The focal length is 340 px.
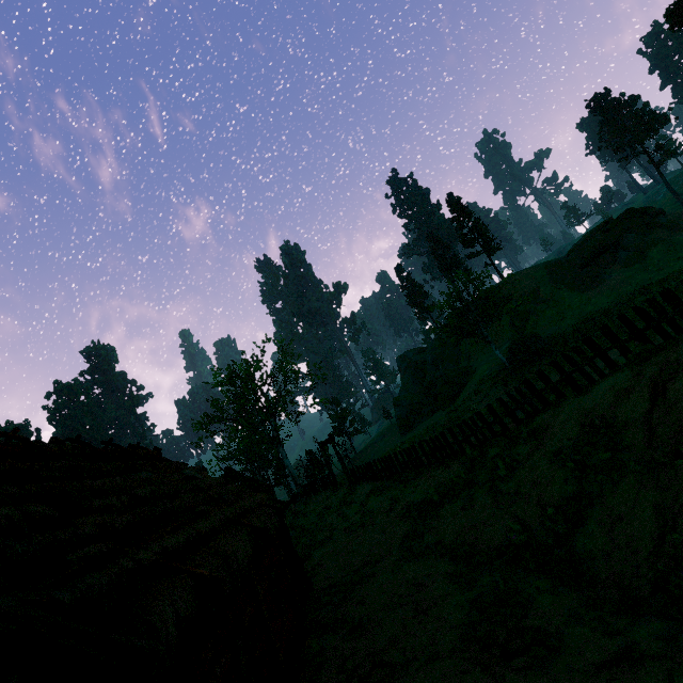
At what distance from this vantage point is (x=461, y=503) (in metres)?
12.3

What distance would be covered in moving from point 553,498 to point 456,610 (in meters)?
3.68

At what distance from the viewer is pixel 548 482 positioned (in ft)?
30.3

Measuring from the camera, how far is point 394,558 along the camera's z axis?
40.9 feet

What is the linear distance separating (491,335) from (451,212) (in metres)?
21.9

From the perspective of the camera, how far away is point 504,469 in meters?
11.1

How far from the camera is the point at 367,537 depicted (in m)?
15.4

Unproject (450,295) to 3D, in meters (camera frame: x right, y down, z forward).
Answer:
(10.77, -4.57, 33.62)

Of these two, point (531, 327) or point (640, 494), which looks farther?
point (531, 327)

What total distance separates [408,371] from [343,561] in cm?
4696

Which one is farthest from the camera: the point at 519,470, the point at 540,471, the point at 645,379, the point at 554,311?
the point at 554,311

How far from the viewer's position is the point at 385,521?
15.4m

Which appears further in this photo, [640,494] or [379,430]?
[379,430]

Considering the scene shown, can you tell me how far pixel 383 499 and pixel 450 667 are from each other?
1135cm

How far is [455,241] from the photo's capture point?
246 ft

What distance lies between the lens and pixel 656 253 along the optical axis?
107 ft

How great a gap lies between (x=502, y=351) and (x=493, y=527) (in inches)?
1347

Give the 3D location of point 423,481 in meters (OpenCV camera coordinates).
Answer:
(3.76, 6.46, 15.71)

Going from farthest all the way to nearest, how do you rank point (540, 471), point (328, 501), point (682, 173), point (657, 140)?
point (657, 140), point (682, 173), point (328, 501), point (540, 471)

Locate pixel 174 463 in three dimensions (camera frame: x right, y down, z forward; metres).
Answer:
(-6.76, 4.95, 13.82)

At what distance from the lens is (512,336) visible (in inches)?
1639

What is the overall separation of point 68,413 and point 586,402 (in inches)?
3704

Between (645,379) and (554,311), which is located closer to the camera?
(645,379)
